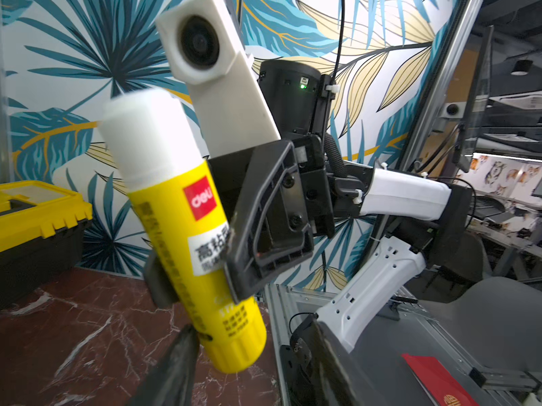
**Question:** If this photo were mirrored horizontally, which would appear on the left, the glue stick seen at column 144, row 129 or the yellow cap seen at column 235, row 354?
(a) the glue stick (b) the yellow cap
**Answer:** b

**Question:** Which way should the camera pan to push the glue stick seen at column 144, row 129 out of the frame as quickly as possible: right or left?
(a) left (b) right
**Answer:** b

